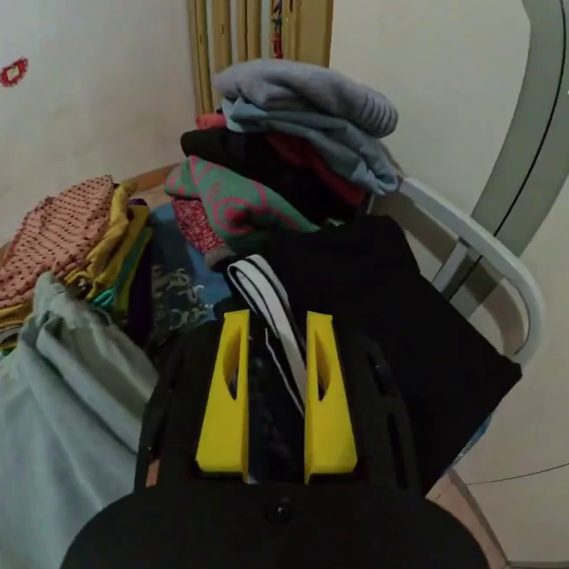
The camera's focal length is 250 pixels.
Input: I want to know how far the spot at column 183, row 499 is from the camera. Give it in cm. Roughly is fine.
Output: 4 cm
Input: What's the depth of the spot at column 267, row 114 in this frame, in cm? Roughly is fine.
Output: 39 cm
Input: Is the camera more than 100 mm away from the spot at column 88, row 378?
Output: yes
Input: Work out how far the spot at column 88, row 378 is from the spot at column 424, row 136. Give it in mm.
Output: 797 mm
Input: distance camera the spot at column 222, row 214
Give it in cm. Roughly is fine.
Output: 51 cm
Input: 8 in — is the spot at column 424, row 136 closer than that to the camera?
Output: no
